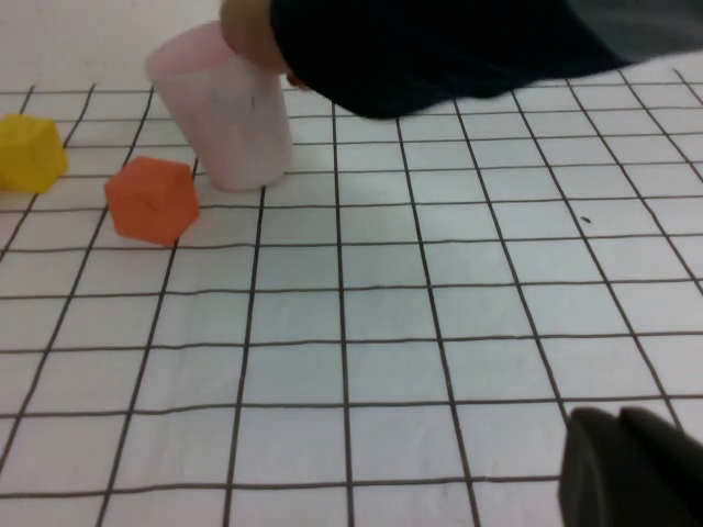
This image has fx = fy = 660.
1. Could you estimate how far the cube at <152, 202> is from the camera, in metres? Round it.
approximately 0.32 metres
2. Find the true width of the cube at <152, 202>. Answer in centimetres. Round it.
approximately 4 centimetres
